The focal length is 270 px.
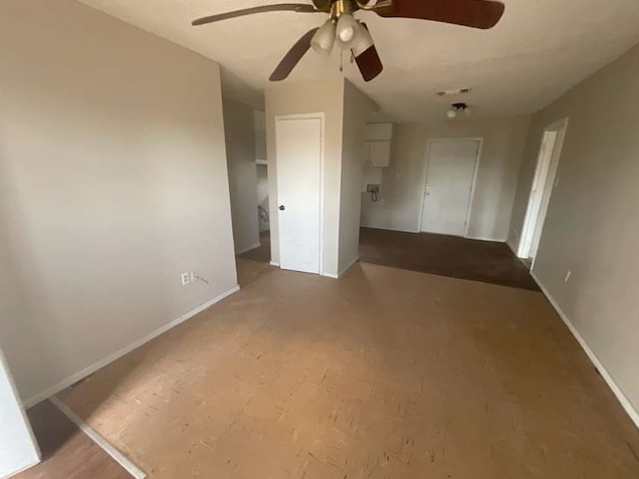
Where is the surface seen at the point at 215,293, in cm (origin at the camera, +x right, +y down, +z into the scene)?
(-114, 59, 294)

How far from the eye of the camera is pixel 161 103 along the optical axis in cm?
217

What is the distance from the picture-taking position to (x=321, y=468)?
134cm

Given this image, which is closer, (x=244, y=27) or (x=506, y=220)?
(x=244, y=27)

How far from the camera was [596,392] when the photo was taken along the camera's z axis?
1814 mm

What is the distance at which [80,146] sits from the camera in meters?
1.74

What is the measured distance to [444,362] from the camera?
208cm

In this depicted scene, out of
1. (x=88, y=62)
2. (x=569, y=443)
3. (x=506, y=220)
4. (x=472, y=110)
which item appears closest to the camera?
(x=569, y=443)

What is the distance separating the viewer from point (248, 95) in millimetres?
3777

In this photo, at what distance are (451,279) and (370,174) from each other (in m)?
3.39

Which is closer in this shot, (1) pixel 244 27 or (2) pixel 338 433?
(2) pixel 338 433

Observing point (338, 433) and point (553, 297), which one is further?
point (553, 297)

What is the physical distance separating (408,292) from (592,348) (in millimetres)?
1554

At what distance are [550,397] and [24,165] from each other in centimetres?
350

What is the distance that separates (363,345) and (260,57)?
2688 millimetres

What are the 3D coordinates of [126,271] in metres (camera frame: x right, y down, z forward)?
(-1.50, 0.25, 2.09)

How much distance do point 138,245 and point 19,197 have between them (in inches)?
28.9

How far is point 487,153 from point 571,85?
2.25 m

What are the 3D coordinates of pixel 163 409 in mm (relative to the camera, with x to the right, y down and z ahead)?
(-964, 1046, 1659)

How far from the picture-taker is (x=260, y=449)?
143 cm

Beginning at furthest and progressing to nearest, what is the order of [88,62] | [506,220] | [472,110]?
[506,220], [472,110], [88,62]

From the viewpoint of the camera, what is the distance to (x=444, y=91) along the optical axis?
131 inches

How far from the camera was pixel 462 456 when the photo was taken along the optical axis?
4.57ft
